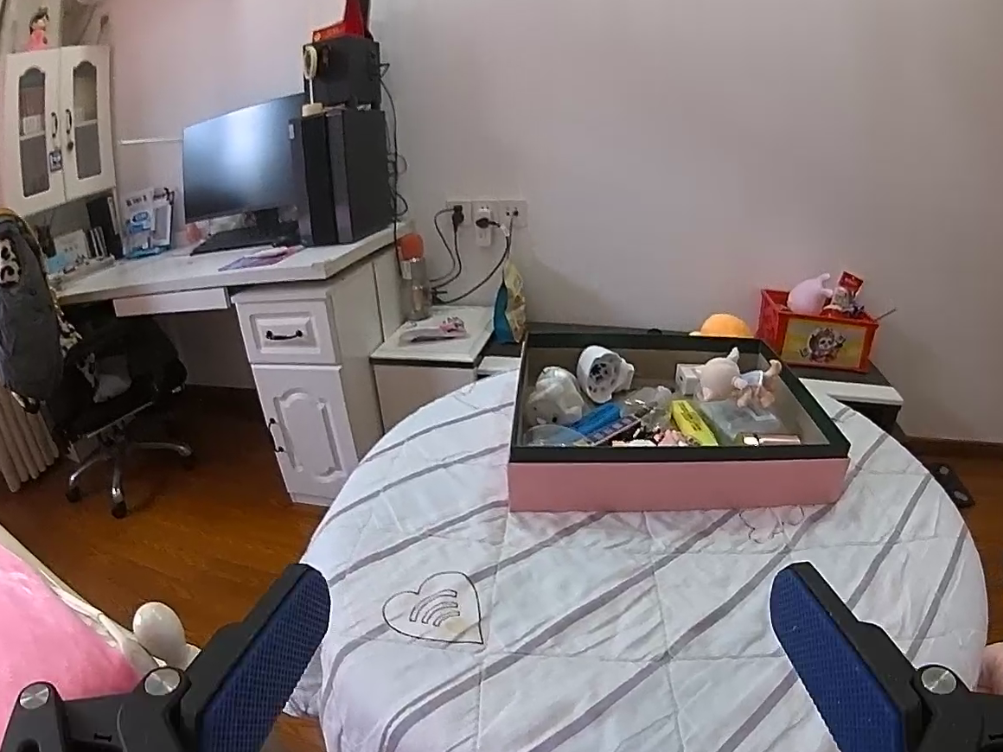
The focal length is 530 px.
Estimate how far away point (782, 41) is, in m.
1.16
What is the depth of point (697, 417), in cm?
50.5
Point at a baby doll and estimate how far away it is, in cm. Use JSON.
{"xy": [746, 384], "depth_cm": 46.4}
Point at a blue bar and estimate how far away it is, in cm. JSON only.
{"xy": [599, 422], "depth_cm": 50.3}
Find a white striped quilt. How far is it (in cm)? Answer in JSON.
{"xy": [628, 666], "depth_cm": 28.4}
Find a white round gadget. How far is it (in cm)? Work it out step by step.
Position in the image: (603, 372)
Opposite edges: (587, 346), (617, 393)
Size in the image = sqrt((617 - 587)^2 + (393 - 346)^2) = 56 px
Physical size: about 5.9 cm
Depth = focal length * physical size / size in the image = 530 * 5.9 / 56 = 55.8 cm
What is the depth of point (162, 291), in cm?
119.1
